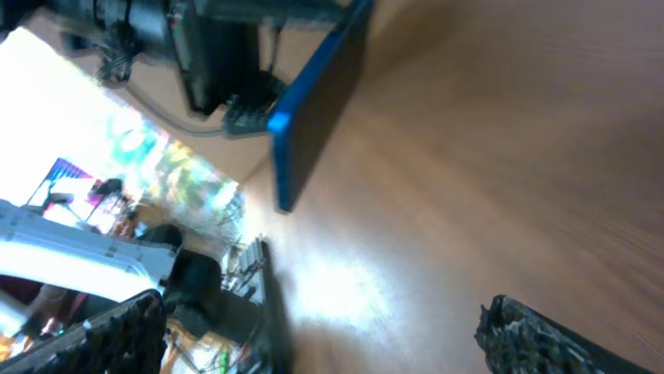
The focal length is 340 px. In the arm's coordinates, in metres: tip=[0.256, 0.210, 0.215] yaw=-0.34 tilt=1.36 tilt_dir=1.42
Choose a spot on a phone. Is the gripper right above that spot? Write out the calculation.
Phone: at (319, 99)
Where the gripper would land: below the picture
Gap right in the picture ≈ 0.000 m
Gap up in the picture ≈ 0.118 m
Picture right, in the arm's axes = (cos(yaw), sin(yaw)) = (cos(-0.34), sin(-0.34)) = (0.943, -0.333)
Picture up, in the arm's axes = (-sin(yaw), cos(yaw)) = (0.333, 0.943)
Move = gap right × picture right + gap up × picture up = 0.000 × (0.943, -0.333) + 0.118 × (0.333, 0.943) = (0.039, 0.111) m
New position = tip + move = (0.256, 0.210) + (0.039, 0.111) = (0.295, 0.321) m
Length of the move = √(0.039² + 0.111²) = 0.118 m
Lined up (within 0.02 m)? 0.118 ≥ 0.02, so no
